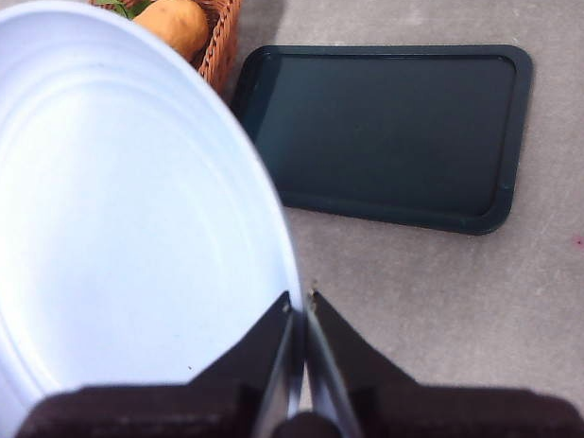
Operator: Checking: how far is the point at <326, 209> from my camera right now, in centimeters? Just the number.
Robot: 36.5
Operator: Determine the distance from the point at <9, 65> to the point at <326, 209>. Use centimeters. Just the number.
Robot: 25.0
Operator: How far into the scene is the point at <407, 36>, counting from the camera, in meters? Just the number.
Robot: 0.390
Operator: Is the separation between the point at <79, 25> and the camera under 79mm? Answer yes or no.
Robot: No.
